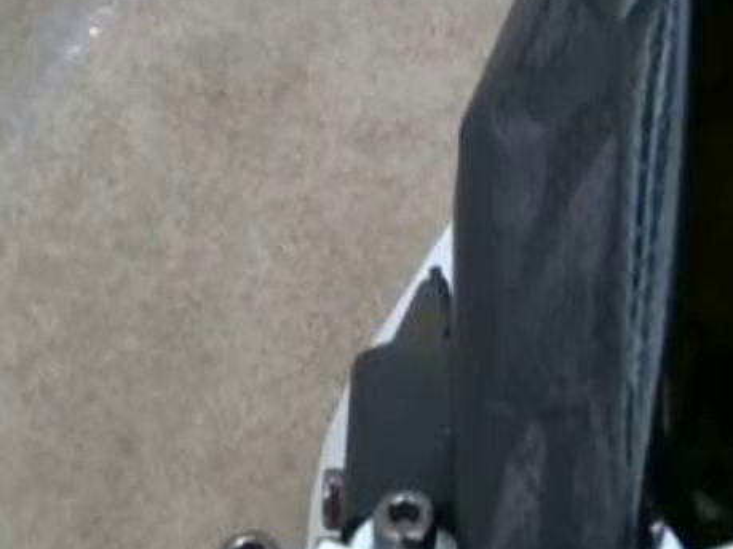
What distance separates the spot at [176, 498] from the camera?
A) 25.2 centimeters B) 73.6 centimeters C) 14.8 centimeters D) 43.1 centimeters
D

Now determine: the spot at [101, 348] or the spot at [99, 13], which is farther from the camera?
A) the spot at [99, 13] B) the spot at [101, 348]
A

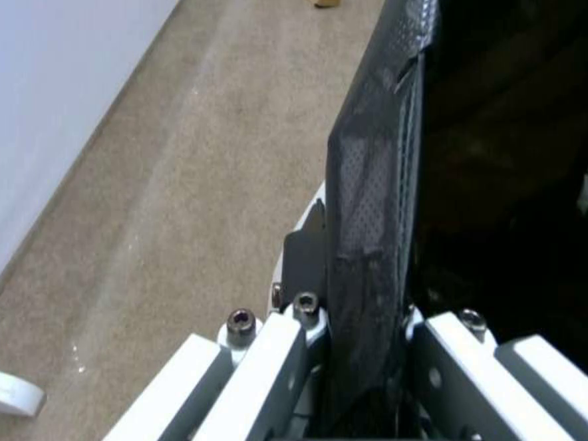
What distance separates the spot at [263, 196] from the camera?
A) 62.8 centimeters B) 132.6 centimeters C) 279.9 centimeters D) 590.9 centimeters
A

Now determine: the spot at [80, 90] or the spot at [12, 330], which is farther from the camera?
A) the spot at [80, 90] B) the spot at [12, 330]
A

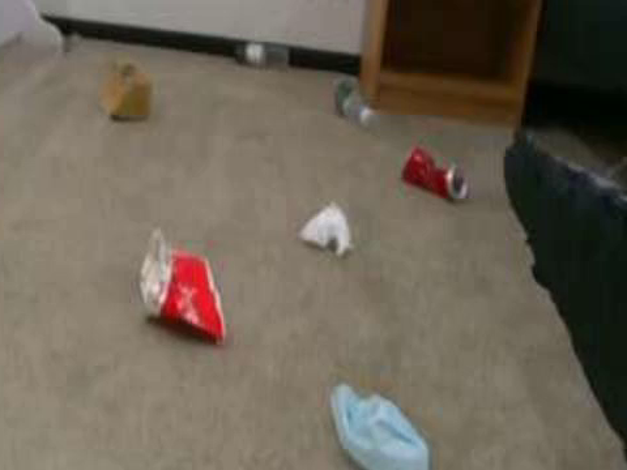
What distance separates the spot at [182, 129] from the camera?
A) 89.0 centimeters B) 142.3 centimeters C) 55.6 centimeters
B

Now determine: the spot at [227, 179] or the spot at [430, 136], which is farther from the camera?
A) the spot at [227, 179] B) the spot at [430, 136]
B

